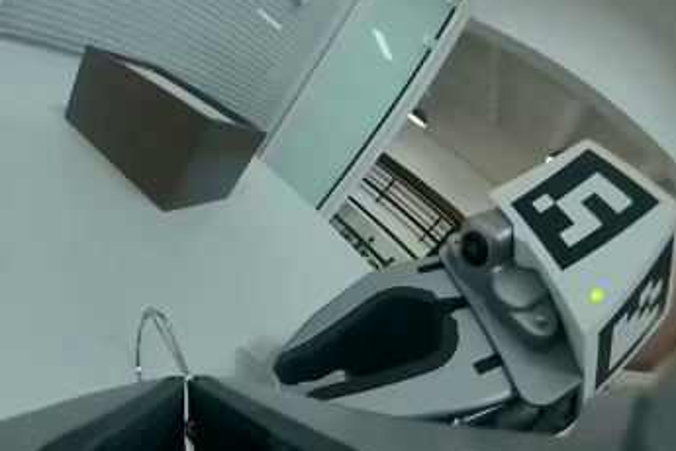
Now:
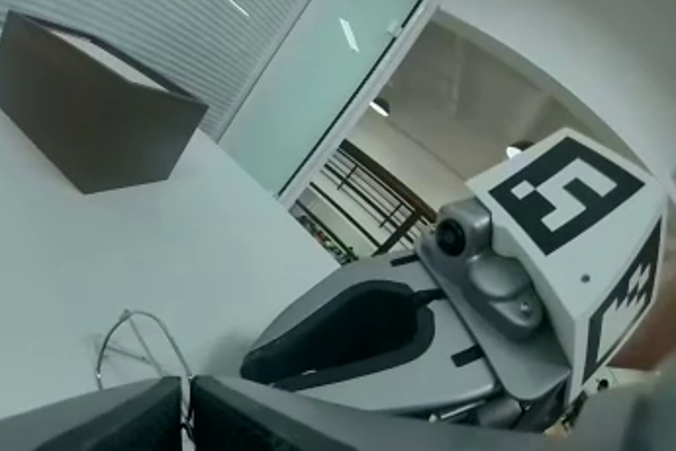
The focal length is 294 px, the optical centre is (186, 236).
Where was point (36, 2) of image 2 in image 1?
[87, 27]
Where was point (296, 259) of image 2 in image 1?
[342, 271]
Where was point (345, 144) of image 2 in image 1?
[384, 157]
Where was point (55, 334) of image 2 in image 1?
[158, 326]
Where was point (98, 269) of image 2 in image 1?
[183, 275]
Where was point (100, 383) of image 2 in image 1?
[196, 365]
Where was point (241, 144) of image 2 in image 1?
[283, 159]
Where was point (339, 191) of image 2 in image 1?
[378, 204]
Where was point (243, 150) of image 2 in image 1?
[285, 164]
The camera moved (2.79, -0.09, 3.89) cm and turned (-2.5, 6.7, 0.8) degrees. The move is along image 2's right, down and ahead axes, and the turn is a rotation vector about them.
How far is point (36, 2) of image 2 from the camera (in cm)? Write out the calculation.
Match in image 1: (87, 27)
Lens distortion: too large to triangulate
Depth: about 54.9 cm
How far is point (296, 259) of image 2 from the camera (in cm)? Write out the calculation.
Match in image 1: (342, 271)
Lens distortion: too large to triangulate
Depth: about 36.0 cm
